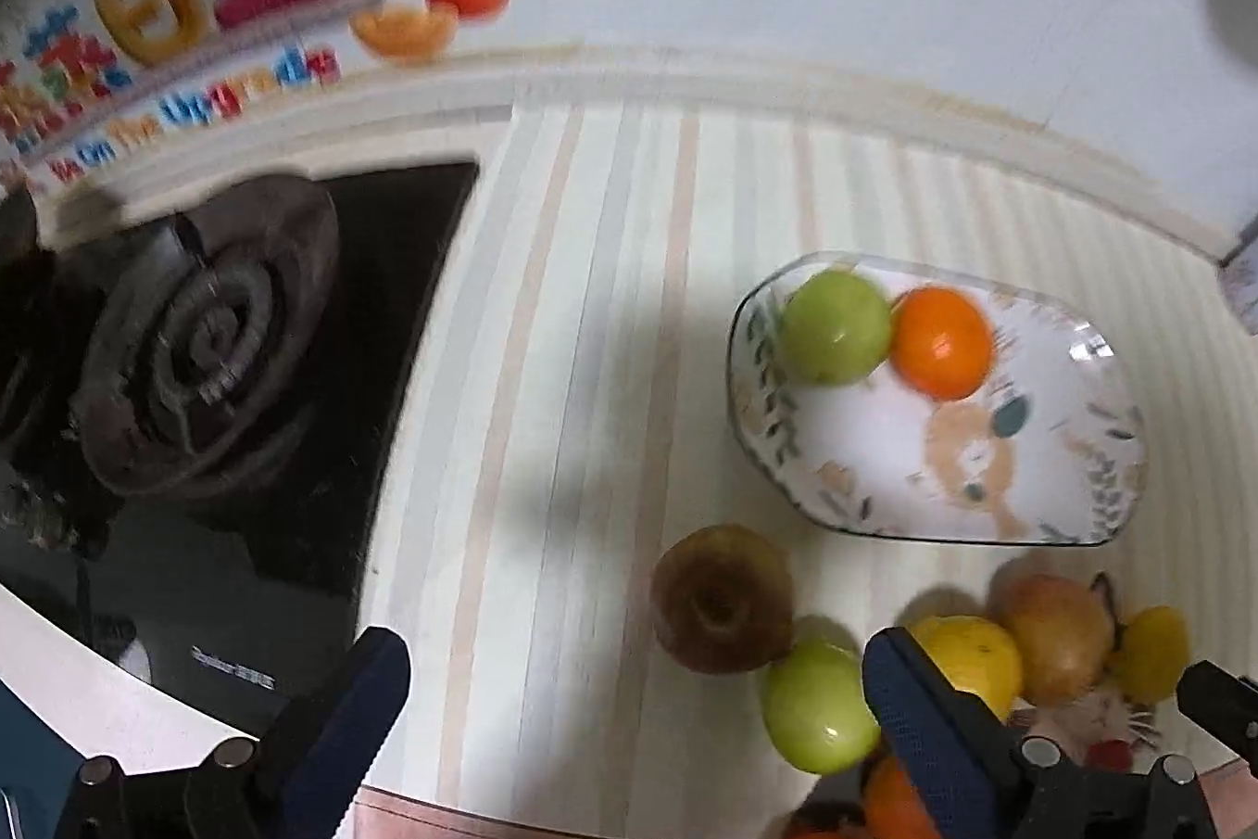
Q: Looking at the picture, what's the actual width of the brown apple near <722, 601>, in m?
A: 0.058m
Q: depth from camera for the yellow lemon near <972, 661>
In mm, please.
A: 195mm
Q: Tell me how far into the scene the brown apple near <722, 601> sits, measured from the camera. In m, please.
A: 0.210m
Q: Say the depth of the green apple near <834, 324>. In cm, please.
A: 24.1cm
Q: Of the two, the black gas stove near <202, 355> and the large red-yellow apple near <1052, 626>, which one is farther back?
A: the black gas stove
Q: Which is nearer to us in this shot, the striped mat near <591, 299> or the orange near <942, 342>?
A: the orange
